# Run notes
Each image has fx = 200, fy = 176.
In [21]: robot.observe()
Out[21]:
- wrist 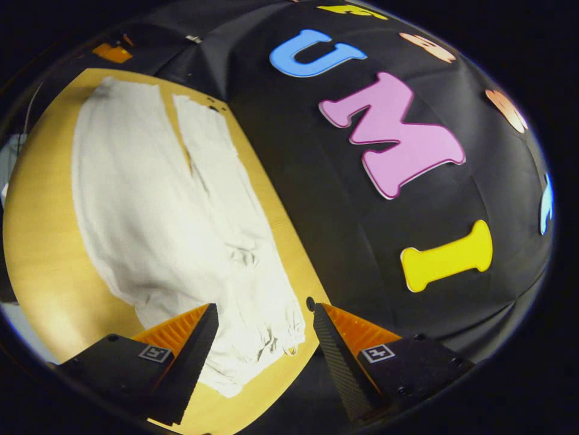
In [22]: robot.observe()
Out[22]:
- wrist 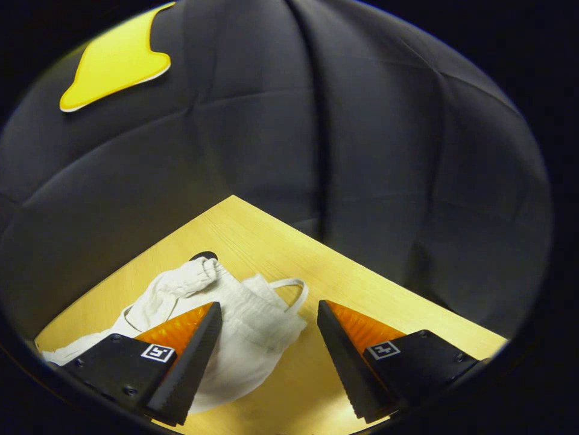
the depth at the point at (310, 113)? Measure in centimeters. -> Around 37.5 centimetres.
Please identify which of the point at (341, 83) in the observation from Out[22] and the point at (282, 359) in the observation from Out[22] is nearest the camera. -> The point at (282, 359) in the observation from Out[22].
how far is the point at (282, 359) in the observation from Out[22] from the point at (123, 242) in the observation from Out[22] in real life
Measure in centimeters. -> That's roughly 37.9 centimetres.
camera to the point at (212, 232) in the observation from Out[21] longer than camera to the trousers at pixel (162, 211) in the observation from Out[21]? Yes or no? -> yes
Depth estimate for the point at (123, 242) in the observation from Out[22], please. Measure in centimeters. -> It's 28.4 centimetres away.
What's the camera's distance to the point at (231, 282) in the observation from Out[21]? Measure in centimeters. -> Estimated at 32.4 centimetres.
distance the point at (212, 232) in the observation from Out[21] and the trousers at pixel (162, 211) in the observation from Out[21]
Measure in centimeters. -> Close to 10.7 centimetres.
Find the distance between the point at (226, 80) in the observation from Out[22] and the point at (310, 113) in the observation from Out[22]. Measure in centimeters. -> That's roughly 21.9 centimetres.
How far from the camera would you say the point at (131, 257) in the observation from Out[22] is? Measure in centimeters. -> Close to 31.7 centimetres.
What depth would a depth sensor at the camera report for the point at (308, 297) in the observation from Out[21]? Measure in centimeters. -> I'd say 54.2 centimetres.
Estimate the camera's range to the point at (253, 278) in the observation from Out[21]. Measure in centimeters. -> Around 37.5 centimetres.
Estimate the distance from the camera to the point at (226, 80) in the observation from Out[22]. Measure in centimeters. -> I'd say 20.7 centimetres.
